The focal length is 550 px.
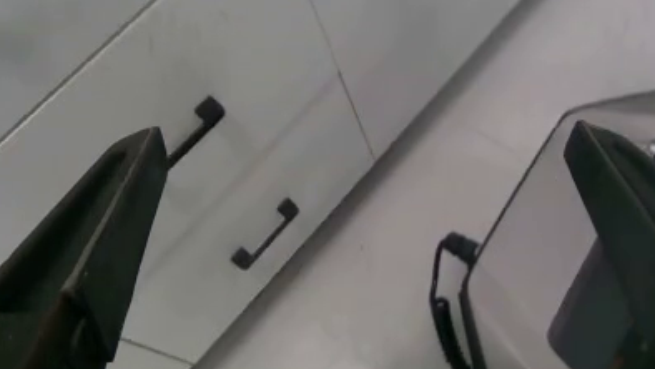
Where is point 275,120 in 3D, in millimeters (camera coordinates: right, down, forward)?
(-57, -68, 579)

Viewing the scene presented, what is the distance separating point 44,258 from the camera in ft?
0.285

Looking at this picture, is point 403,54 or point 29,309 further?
point 403,54

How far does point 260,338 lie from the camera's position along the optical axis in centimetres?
81.1

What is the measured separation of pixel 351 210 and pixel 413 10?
1.101 feet

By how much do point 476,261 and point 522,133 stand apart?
0.385 m

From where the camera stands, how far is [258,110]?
0.553 m

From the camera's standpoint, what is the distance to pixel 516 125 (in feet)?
2.898

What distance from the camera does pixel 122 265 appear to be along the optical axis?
0.328ft

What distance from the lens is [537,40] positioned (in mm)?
954

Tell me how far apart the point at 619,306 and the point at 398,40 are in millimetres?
386

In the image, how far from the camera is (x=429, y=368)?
2.427 feet

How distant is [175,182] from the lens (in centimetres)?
51.9

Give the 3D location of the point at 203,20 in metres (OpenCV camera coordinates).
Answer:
(-0.103, -0.135, 0.445)

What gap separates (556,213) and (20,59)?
1.608 feet

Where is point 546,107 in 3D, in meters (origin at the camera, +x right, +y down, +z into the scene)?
(0.356, -0.127, 0.886)

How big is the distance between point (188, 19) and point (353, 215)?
49.7 cm

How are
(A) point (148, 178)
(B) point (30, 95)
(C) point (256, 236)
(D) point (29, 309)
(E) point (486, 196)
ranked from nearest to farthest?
(D) point (29, 309) < (A) point (148, 178) < (B) point (30, 95) < (C) point (256, 236) < (E) point (486, 196)

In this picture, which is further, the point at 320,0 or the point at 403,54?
the point at 403,54

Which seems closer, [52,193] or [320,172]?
[52,193]

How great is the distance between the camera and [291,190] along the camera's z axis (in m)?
0.673

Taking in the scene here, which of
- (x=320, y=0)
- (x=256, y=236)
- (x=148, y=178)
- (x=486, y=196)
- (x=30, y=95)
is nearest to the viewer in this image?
(x=148, y=178)

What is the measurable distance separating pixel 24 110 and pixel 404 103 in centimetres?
51.2
